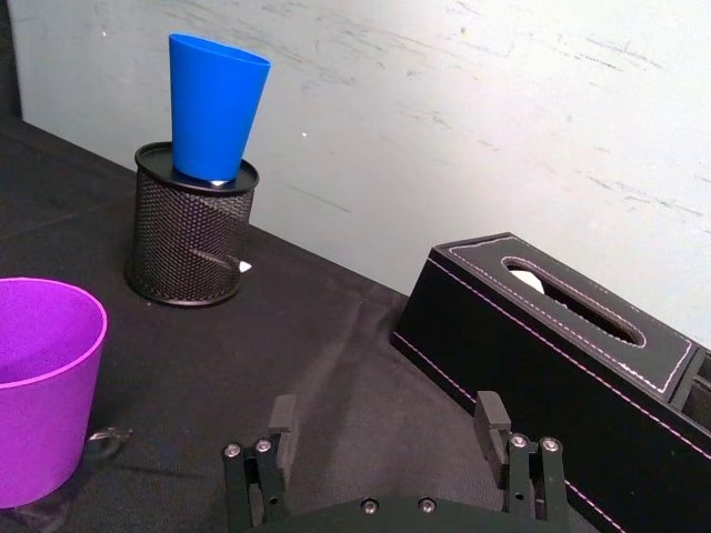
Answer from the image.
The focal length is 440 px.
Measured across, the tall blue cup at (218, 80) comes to 5.1 cm.
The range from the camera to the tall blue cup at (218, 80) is 26.0 cm.
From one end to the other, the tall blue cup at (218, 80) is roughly 9.4 cm.
